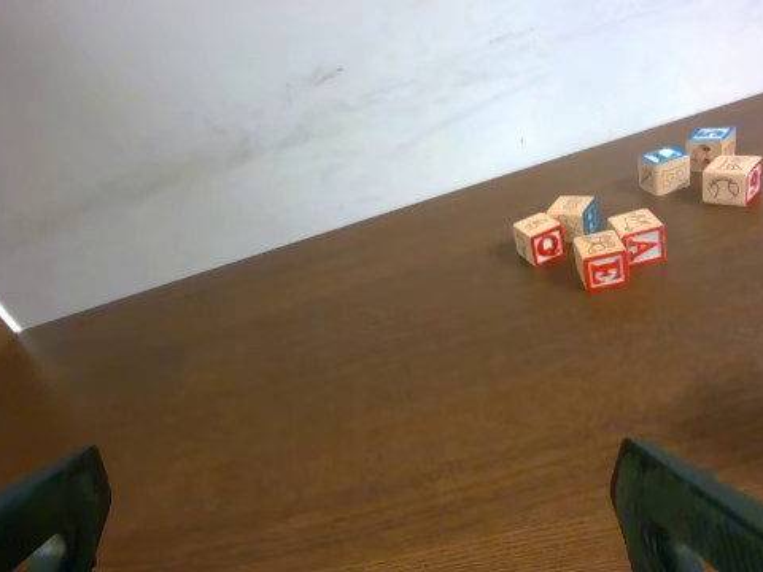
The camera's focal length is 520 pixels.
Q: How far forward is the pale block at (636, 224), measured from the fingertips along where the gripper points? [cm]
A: Around 28.9 centimetres
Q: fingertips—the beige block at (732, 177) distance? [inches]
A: Around 16.9 inches
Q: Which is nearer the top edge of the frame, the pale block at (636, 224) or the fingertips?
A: The pale block at (636, 224)
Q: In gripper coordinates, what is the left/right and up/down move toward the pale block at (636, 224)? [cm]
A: Right by 20.1 centimetres, down by 5.3 centimetres
